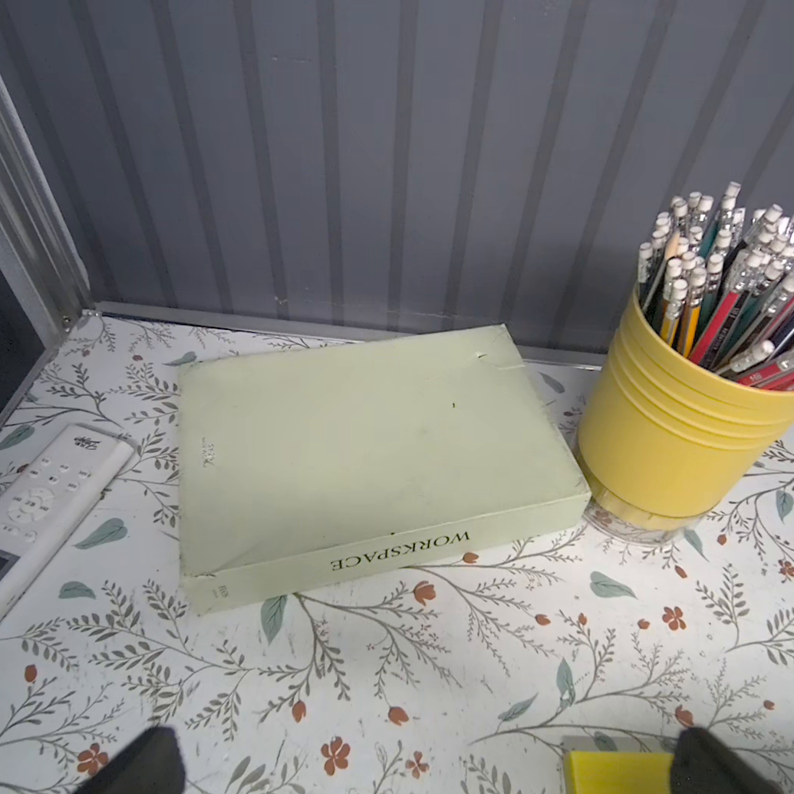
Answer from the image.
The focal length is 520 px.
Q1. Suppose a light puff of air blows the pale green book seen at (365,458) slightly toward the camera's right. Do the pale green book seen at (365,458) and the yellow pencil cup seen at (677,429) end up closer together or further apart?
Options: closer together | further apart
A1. closer together

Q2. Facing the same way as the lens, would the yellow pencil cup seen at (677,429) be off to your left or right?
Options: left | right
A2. right

